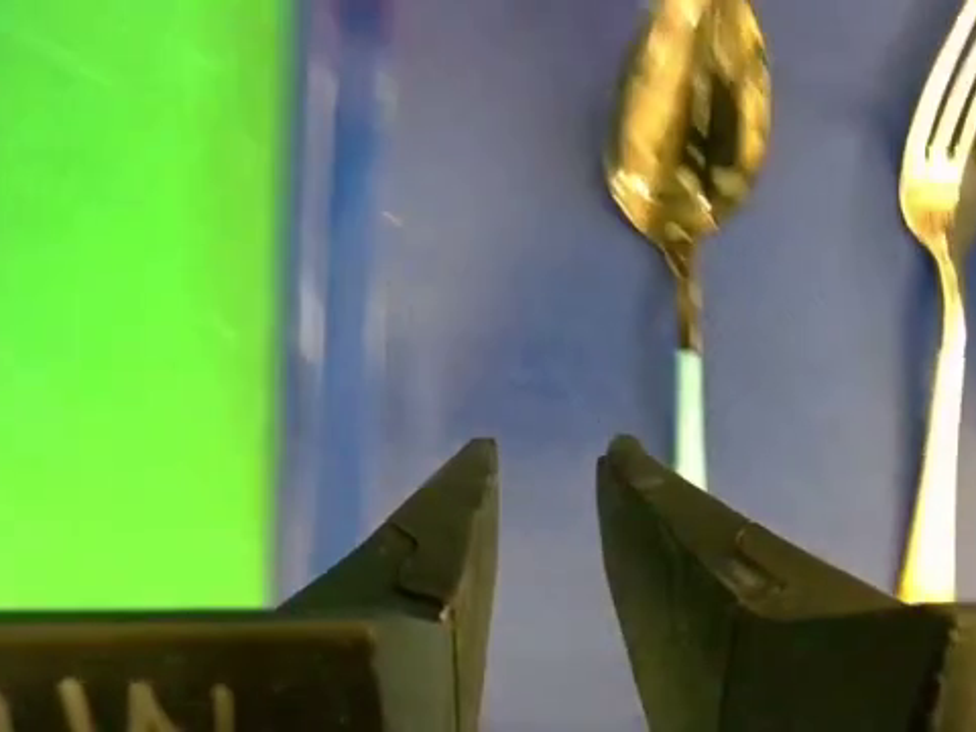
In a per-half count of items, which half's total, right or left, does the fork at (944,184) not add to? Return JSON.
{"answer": "left"}
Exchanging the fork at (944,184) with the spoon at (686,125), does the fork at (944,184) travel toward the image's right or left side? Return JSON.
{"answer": "left"}
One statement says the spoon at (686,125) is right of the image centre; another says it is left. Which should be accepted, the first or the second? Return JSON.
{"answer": "the first"}
